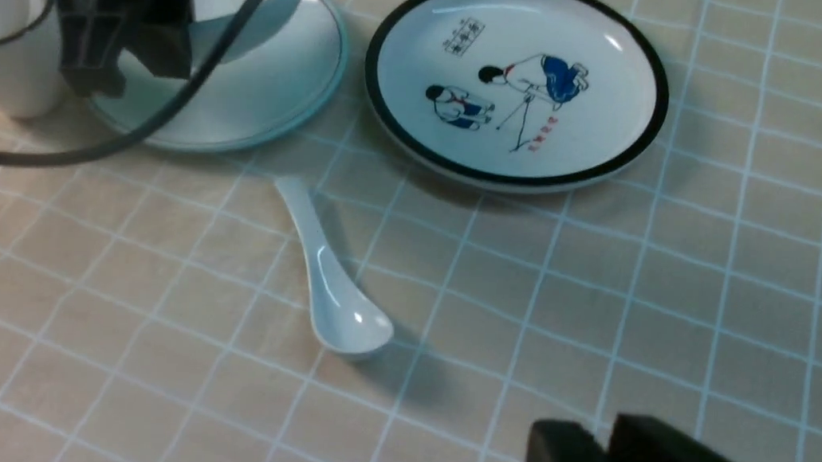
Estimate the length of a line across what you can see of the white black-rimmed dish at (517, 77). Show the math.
True size ≈ 19.2 cm
Edges: (367, 88), (667, 88)
Apparent size = 667 − 367 = 300 px
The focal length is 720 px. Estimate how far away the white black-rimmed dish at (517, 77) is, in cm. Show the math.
Depth = focal length × true size / apparent size = 720 × 19.2 / 300 = 46.1 cm
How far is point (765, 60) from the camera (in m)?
0.508
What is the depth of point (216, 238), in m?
0.435
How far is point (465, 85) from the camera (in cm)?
49.3
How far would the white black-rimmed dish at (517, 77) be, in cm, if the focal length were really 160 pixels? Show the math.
Depth = focal length × true size / apparent size = 160 × 19.2 / 300 = 10.2 cm
